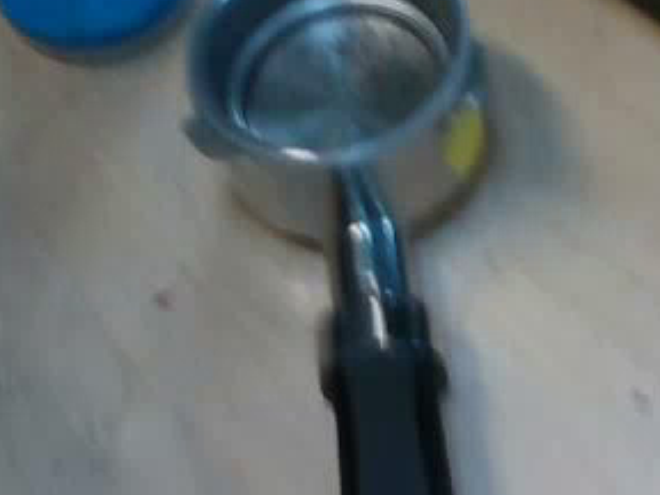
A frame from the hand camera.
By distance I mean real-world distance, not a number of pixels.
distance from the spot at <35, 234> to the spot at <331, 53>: 7.8 cm.
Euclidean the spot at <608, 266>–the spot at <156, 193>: 10.2 cm.
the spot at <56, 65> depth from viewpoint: 33.5 cm.
